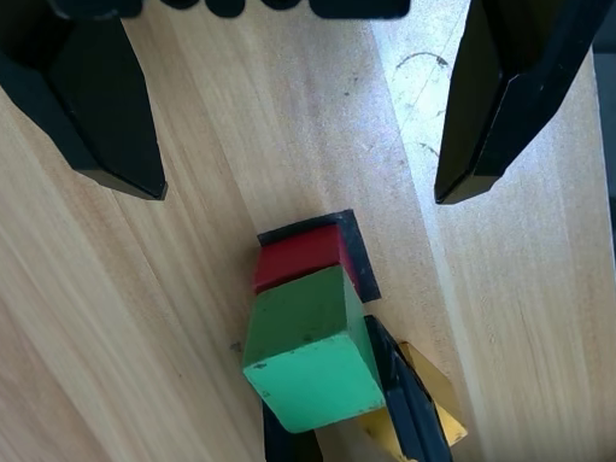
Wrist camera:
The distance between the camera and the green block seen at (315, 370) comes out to 17.5cm.
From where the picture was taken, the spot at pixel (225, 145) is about 22.3cm away.
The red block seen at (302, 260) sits 21.7cm from the camera.
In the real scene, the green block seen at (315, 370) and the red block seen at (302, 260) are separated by 5.6cm, point to point.
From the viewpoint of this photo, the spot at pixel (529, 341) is 26.9cm away.
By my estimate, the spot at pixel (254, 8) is 19.5cm from the camera.
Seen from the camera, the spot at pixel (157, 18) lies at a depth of 19.6cm.
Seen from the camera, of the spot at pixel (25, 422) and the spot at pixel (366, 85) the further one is the spot at pixel (25, 422).
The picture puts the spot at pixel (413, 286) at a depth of 25.5cm.
